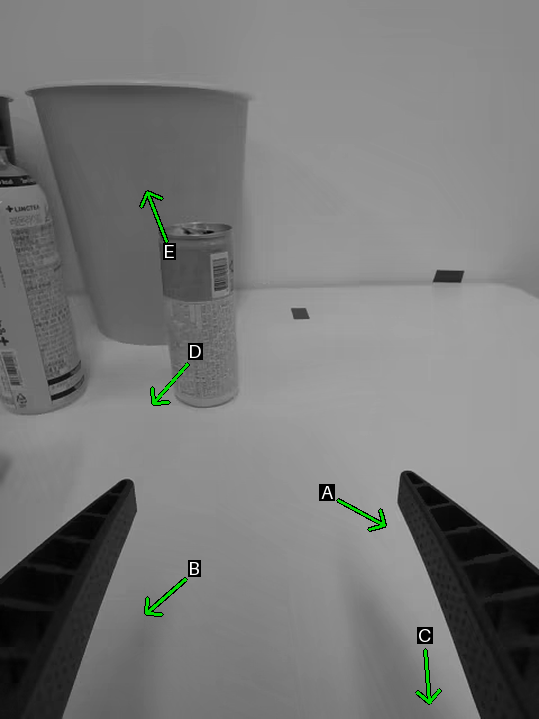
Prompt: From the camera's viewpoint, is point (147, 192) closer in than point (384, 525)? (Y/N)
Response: N

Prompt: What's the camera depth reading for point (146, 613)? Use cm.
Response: 19.6cm

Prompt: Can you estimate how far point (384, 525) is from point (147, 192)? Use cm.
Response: 31.8cm

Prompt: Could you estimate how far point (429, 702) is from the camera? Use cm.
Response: 16.6cm

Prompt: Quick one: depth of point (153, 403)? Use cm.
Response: 35.2cm

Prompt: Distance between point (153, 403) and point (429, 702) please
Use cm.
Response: 25.9cm

